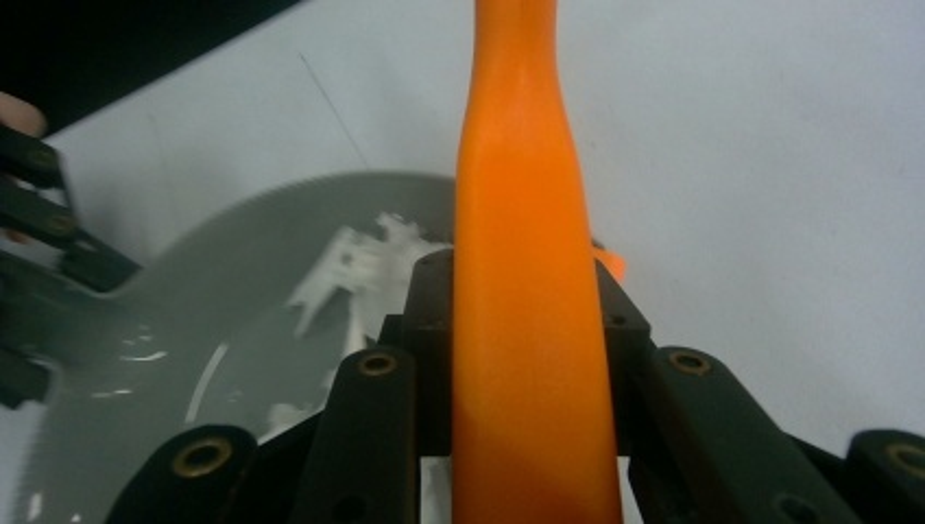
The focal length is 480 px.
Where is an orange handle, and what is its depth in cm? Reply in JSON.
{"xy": [535, 448], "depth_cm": 6.7}
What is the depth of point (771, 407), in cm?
13.2
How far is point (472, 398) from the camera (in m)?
0.071
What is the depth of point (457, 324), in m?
0.078
